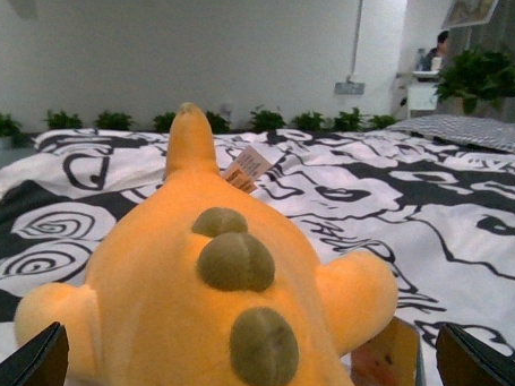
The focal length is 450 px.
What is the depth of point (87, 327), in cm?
18.7
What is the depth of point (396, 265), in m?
0.47
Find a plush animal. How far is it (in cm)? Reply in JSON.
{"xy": [234, 303], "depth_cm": 11.8}
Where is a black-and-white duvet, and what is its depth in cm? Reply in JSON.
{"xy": [483, 223], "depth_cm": 58.4}
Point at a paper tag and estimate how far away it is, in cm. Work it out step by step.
Position in the image: (246, 169)
Endpoints: (234, 159), (257, 179)
Size in the image = √((257 − 234)² + (179 − 159)²) = 30 px
Actual size ≈ 2.0 cm
Depth = focal length × actual size ÷ size in the image = 450 × 2.0 ÷ 30 = 30.0 cm
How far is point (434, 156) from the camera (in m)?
1.07
